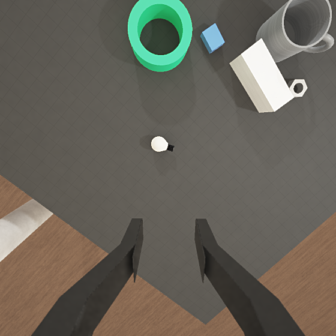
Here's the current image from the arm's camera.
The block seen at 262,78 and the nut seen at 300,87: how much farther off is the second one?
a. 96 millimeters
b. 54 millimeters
b
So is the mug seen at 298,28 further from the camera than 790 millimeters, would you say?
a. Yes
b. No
b
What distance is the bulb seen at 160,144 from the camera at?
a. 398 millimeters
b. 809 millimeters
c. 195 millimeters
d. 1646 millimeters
a
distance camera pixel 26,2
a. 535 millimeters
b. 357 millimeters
b
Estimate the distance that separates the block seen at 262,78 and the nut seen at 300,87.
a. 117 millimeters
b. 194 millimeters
a
